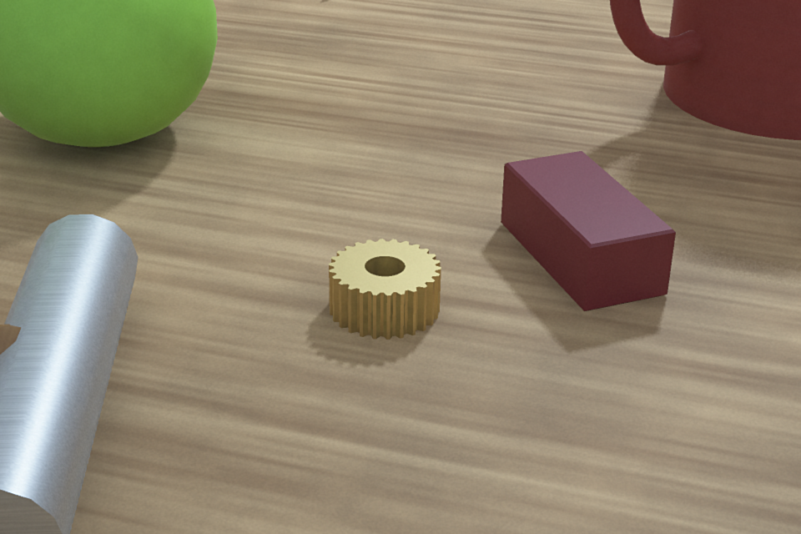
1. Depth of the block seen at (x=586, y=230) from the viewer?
0.351 metres.
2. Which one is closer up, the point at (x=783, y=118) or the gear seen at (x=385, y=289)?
The gear seen at (x=385, y=289).
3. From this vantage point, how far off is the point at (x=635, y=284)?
0.356 metres.
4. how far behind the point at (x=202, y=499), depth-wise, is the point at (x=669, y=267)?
0.071 metres.
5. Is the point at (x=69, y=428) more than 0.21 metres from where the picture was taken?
Yes.
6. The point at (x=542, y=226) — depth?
0.369 metres.
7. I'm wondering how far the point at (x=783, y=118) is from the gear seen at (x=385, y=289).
0.184 metres.
